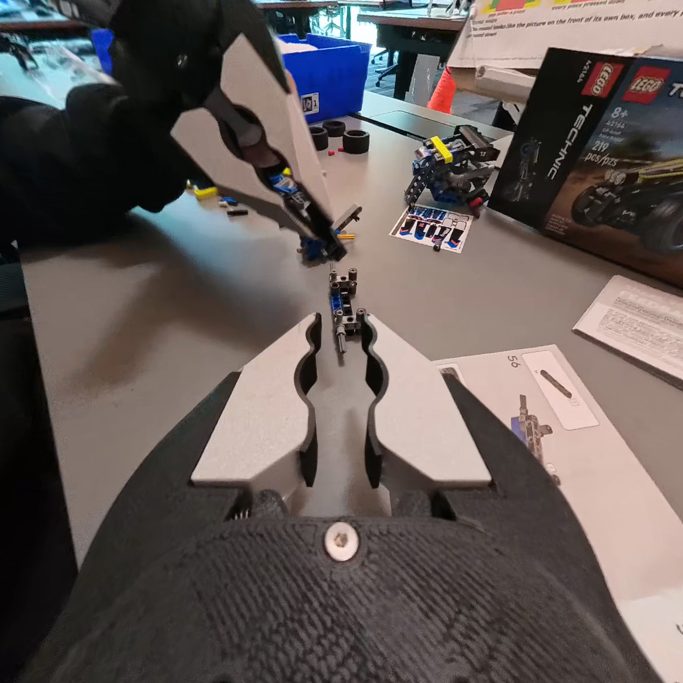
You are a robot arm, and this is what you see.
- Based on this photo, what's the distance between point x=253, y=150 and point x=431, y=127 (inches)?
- They're about 19.9 inches apart.
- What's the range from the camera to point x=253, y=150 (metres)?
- Around 0.207 metres.
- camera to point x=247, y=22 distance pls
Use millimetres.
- 147 millimetres from the camera.
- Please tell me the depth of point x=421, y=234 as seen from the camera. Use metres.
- Somewhere near 0.320 metres.
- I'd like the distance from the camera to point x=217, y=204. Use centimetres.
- Roughly 36.0 centimetres from the viewpoint.
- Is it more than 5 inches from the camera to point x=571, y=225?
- yes
